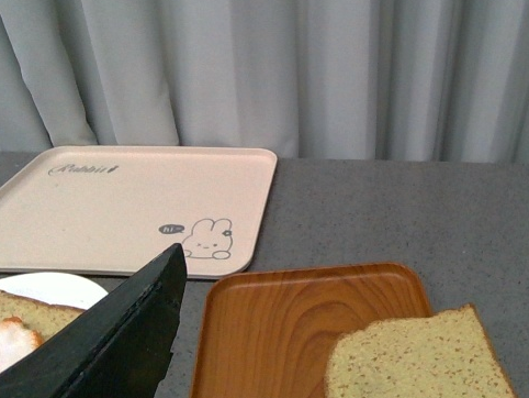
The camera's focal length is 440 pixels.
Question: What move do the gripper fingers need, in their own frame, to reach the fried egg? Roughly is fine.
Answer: 275 mm left, then 248 mm down, then 159 mm forward

